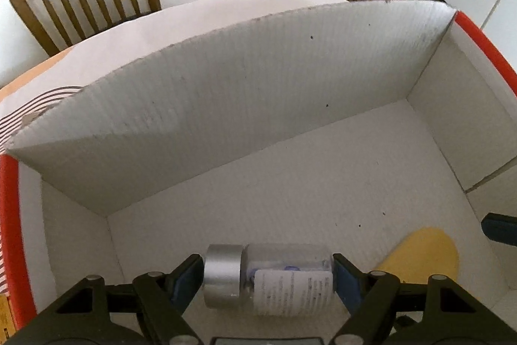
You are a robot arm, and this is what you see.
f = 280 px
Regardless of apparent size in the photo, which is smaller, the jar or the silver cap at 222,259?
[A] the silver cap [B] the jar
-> A
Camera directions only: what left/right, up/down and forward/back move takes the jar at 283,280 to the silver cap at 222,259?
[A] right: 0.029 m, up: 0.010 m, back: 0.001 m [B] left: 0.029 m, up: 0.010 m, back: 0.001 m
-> B
